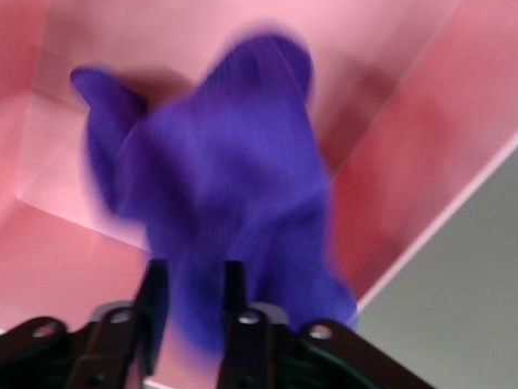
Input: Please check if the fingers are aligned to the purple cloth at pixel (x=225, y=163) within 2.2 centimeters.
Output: no
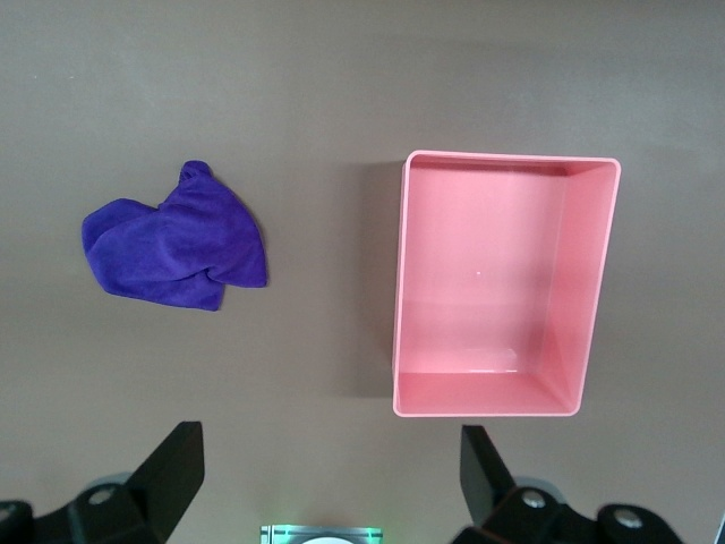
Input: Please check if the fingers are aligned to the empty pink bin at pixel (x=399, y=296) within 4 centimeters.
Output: no
